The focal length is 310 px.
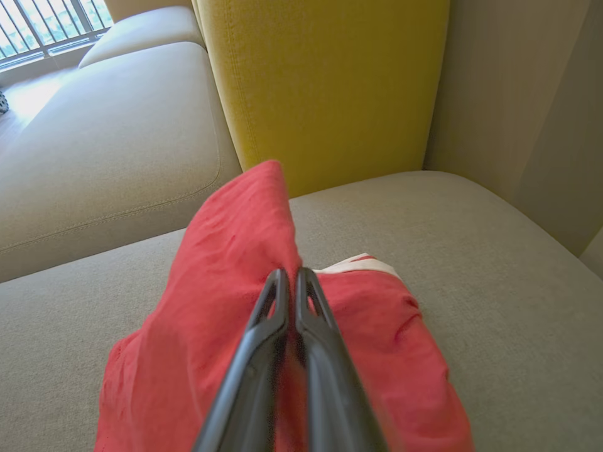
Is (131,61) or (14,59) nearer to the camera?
(131,61)

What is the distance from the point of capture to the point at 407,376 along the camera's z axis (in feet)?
0.61

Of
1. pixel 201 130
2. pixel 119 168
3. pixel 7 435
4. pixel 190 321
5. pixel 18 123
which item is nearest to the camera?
pixel 190 321

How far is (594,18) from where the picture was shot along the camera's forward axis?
11.10 inches

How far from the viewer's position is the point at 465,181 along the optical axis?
0.41m

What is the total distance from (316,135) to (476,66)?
0.22 meters

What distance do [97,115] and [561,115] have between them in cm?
89.6

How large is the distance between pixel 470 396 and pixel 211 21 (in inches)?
17.71

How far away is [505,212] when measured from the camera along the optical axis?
1.142 ft

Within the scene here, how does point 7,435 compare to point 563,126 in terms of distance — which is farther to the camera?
point 563,126

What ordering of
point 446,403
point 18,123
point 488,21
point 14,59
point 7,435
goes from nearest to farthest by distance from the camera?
point 446,403
point 7,435
point 488,21
point 18,123
point 14,59

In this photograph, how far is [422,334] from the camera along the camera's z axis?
20.4 centimetres

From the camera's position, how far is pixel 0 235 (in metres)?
0.47

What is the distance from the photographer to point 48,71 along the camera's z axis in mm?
2887

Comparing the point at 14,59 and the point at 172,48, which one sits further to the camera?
the point at 14,59

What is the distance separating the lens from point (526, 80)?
36.3 cm

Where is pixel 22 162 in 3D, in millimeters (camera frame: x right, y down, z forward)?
(-591, -137, 624)

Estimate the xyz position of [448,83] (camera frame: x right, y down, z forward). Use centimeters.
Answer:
(21.5, -20.9, 47.6)

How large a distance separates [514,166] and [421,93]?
15.6 centimetres

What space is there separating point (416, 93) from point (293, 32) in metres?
0.19

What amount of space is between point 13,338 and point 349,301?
32.0 centimetres

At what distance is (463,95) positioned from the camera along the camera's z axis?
459 mm

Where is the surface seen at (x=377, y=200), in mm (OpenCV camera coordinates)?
(94, -31, 393)
